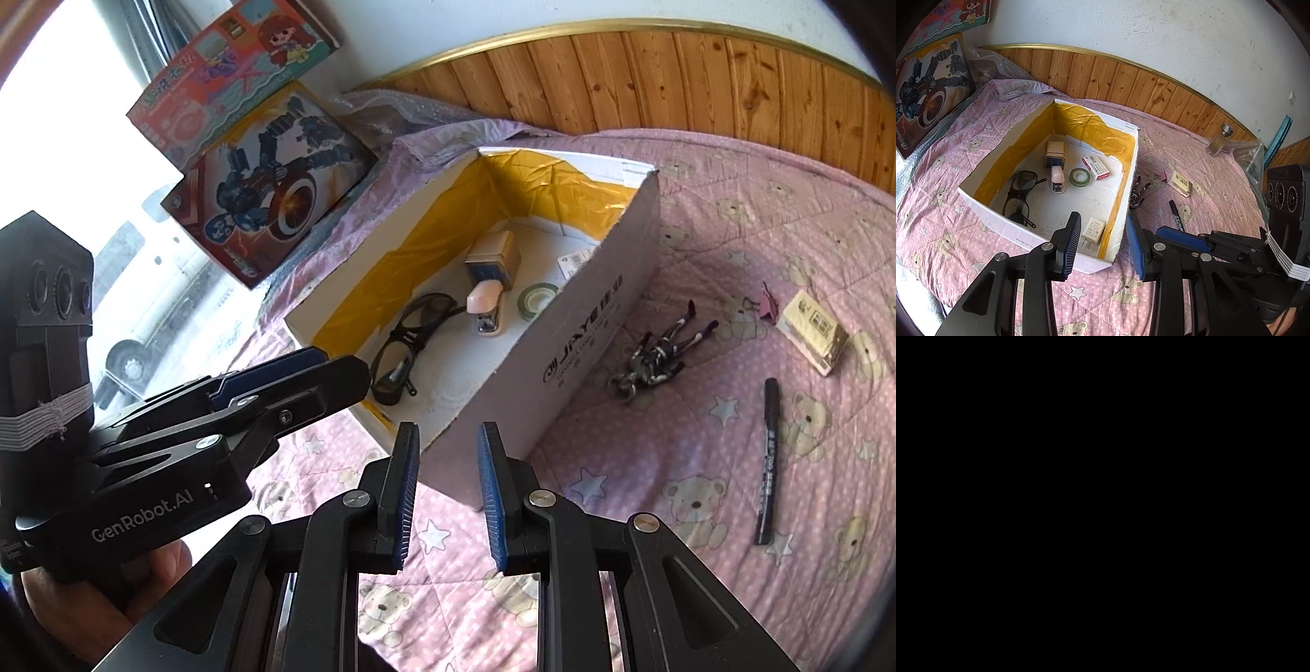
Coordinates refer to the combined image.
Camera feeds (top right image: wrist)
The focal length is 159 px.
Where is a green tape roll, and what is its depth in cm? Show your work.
Position in the image: (1079, 177)
Edge pixels: (1068, 177), (1090, 177)
Size in the image = 1090 - 1068 = 22 px
Physical size ≈ 5.0 cm
Distance from the camera = focal length * physical size / size in the image = 159 * 5.0 / 22 = 36.1 cm
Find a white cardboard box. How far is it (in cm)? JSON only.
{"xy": [1005, 223], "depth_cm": 15.7}
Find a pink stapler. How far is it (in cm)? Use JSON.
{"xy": [1057, 177], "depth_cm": 30.4}
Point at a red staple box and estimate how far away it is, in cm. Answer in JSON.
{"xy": [1096, 166], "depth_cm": 38.5}
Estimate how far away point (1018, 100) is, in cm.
50.4
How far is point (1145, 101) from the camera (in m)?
0.651
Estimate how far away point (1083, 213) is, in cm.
31.4
